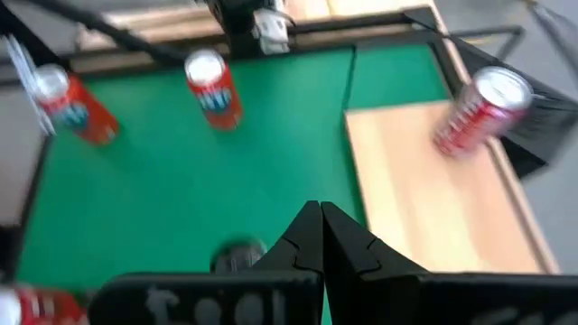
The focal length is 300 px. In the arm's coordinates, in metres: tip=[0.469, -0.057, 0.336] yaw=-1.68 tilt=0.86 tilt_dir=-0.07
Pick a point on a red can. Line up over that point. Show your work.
Red can: at (209, 78)
Spot straight below the gripper: (307, 294)
Gap right in the image ≈ -0.132 m
Gap up in the image ≈ 0.261 m
Image right, in the arm's axes = (cos(yaw), sin(yaw)) = (cos(-1.68), sin(-1.68)) = (-0.109, -0.994)
Image up, in the arm's axes = (-sin(yaw), cos(yaw)) = (0.994, -0.109)
Move = gap right · image right + gap up · image up = -0.132 · (-0.109, -0.994) + 0.261 · (0.994, -0.109) = (0.274, 0.103) m
New position = tip + move = (0.469, -0.057) + (0.274, 0.103) = (0.743, 0.046) m
Length of the move = √(0.274² + 0.103²) = 0.293 m
Already lined up (within 0.02 m)? 0.293 ≥ 0.02, so no
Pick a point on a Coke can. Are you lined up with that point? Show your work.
Coke can: at (494, 99)
Spot straight below the gripper: (307, 294)
Gap right in the image ≈ 0.204 m
Gap up in the image ≈ 0.178 m
Image right, in the arm's axes = (cos(yaw), sin(yaw)) = (cos(-1.68), sin(-1.68)) = (-0.109, -0.994)
Image up, in the arm's axes = (-sin(yaw), cos(yaw)) = (0.994, -0.109)
Move = gap right · image right + gap up · image up = 0.204 · (-0.109, -0.994) + 0.178 · (0.994, -0.109) = (0.155, -0.222) m
New position = tip + move = (0.469, -0.057) + (0.155, -0.222) = (0.624, -0.279) m
Length of the move = √(0.155² + (-0.222)²) = 0.271 m
Lined up (within 0.02 m)? 0.271 ≥ 0.02, so no
